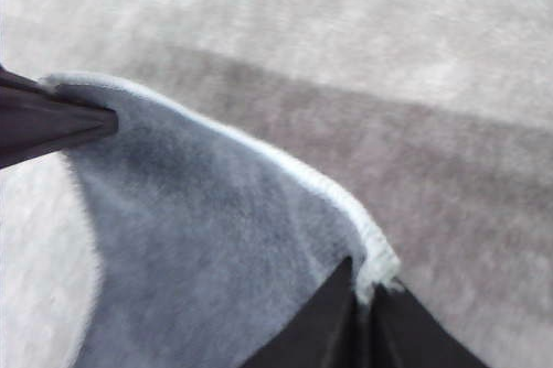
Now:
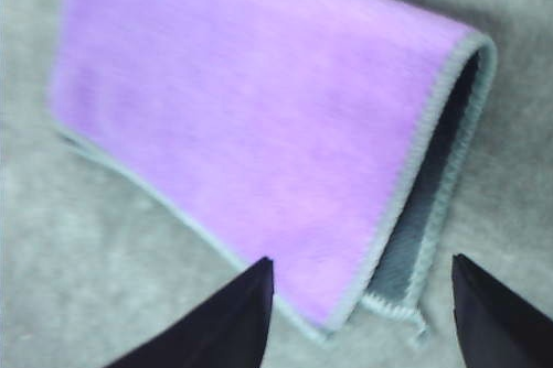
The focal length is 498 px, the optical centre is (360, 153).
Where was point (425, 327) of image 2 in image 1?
out of view
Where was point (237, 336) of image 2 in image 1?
on the gripper
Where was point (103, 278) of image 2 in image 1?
out of view
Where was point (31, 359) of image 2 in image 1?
out of view
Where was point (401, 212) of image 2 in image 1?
out of view
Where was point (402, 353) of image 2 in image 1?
out of view
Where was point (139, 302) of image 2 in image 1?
out of view
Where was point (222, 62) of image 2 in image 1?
out of view
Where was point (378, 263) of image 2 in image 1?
out of view
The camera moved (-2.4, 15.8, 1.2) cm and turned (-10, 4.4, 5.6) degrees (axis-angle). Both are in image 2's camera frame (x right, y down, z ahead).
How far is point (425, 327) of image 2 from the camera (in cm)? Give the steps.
In image 1: out of view, so can't triangulate
Depth by eye ≈ 17.9 cm
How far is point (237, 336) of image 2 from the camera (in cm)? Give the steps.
In image 1: it moves with the camera, so can't triangulate
Depth by eye ≈ 9.6 cm
